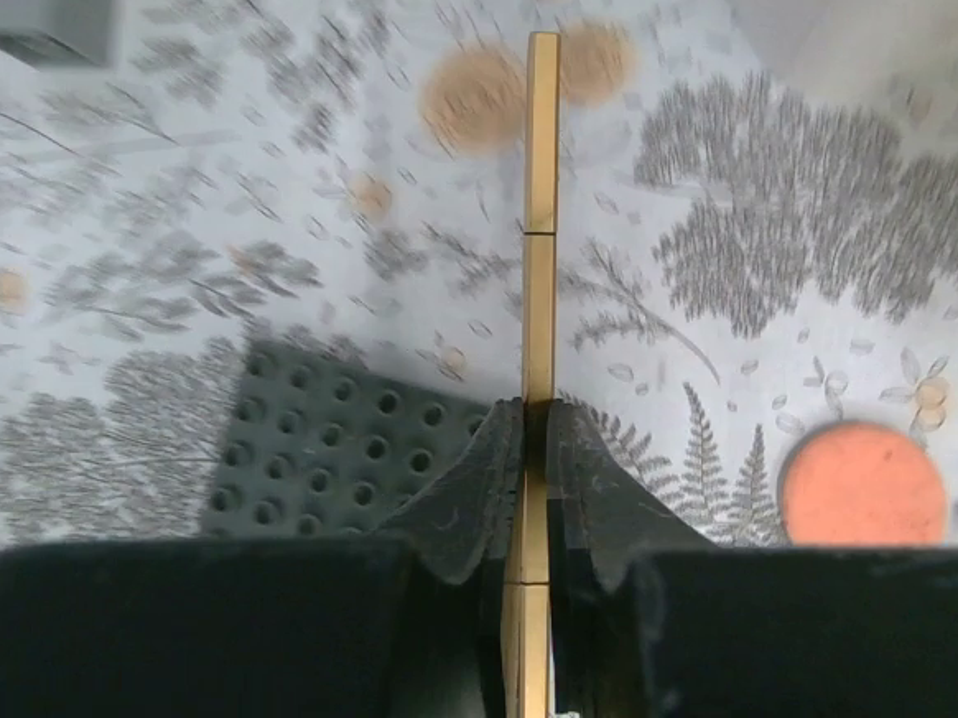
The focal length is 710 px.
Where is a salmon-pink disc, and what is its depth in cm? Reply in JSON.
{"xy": [863, 484], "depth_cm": 23.2}
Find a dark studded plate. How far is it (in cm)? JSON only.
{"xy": [333, 453], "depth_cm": 24.3}
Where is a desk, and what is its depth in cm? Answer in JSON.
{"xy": [152, 257], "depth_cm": 26.2}
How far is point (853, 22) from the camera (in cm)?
24.6
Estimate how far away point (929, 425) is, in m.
0.237
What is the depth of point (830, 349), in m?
0.241
